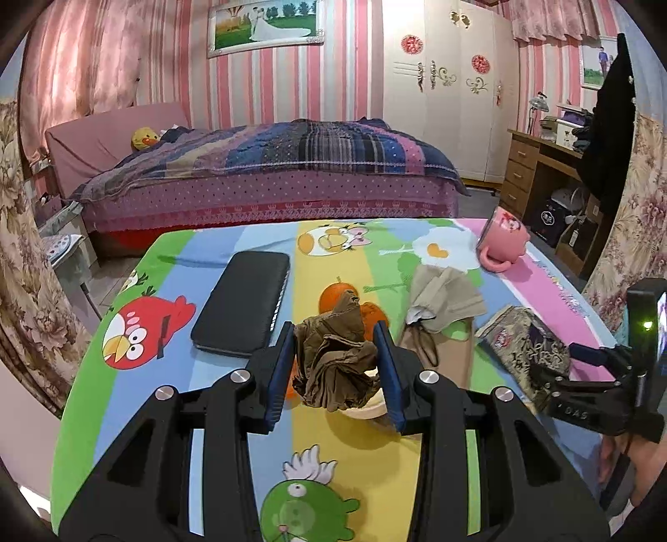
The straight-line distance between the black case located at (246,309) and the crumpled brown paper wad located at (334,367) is 17 cm.
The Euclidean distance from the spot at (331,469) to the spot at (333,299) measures 16 cm.
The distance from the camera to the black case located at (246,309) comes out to 25 cm.
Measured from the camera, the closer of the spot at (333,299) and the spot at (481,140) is the spot at (333,299).
